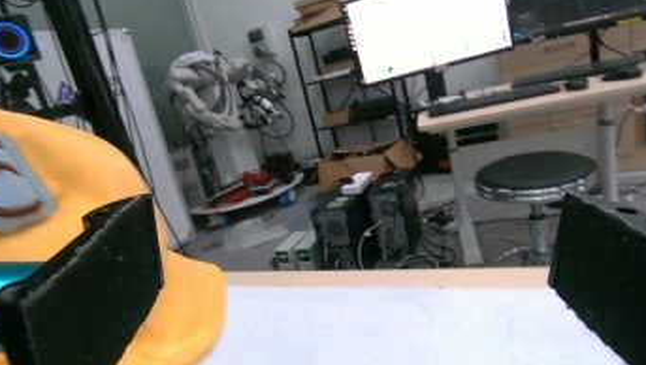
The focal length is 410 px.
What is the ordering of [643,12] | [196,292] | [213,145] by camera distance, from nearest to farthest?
1. [196,292]
2. [643,12]
3. [213,145]

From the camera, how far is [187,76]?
113.77 inches

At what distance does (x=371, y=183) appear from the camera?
192.8 cm

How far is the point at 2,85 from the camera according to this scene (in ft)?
3.854

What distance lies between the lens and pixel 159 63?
10.637 ft

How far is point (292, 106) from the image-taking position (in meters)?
3.600

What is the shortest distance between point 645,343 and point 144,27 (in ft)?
11.908

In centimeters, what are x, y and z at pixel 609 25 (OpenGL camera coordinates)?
(100.9, 55.5, -146.9)

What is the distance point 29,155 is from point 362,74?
1724mm

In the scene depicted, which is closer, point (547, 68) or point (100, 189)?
point (100, 189)

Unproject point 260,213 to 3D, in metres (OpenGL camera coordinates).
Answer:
(-0.471, -0.235, -3.081)

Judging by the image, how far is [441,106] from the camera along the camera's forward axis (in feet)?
5.145

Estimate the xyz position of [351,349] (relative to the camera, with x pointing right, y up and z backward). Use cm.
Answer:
(2.7, -16.2, -39.8)

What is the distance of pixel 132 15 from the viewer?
10.058ft

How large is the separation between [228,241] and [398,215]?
128.5 cm

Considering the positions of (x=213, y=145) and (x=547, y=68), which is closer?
(x=547, y=68)

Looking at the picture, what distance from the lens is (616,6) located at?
1.443m

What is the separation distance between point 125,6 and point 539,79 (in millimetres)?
2858

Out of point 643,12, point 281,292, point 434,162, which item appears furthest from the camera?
point 434,162

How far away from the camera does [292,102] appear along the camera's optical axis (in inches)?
141.32

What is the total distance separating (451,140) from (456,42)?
402 mm

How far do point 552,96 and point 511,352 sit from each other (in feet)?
4.031

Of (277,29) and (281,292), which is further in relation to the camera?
(277,29)
